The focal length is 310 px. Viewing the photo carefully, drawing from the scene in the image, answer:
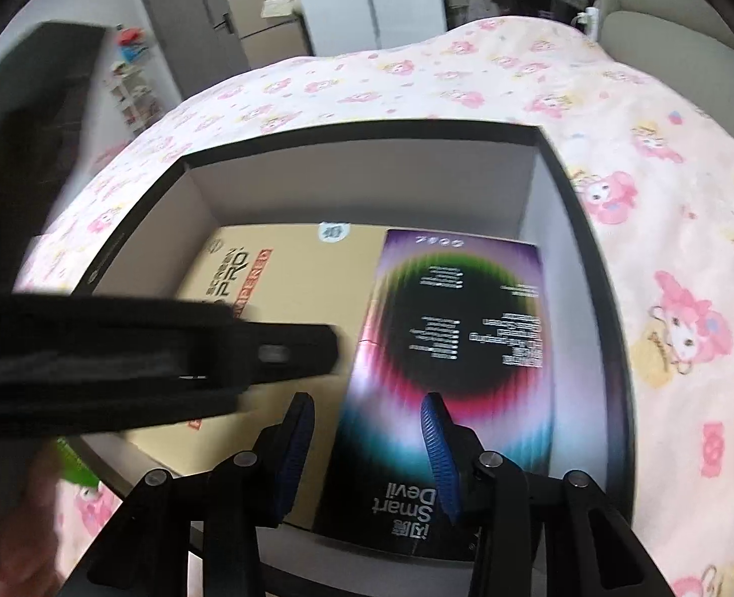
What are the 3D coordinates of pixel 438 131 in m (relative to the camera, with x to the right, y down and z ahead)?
(0.045, -0.107, 0.175)

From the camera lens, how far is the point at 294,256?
213mm

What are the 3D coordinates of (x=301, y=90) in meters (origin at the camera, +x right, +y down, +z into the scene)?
(-0.151, -0.490, 0.601)

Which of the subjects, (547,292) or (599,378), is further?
(547,292)

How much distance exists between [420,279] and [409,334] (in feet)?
0.120

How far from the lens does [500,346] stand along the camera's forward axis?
0.468 ft

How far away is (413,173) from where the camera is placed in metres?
0.204

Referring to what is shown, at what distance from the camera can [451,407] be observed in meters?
0.129

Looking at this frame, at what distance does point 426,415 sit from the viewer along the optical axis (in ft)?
0.351

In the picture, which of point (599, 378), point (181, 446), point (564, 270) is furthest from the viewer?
point (181, 446)

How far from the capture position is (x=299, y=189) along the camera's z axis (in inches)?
9.10

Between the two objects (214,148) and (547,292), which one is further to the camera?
(214,148)

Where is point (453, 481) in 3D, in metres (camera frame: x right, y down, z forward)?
(0.023, 0.047, 0.068)

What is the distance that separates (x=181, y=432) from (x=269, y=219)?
0.618ft

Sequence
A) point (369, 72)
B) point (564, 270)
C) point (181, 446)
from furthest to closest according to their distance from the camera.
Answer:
point (369, 72), point (181, 446), point (564, 270)

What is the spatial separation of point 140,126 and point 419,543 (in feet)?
9.047

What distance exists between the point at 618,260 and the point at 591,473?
178 millimetres

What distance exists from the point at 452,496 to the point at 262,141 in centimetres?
24.2

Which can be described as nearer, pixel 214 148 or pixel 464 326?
pixel 464 326

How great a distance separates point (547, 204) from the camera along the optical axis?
145mm

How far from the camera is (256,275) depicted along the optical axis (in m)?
0.210

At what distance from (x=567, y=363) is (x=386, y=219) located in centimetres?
17.1

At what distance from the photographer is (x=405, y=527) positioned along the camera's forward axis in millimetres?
101
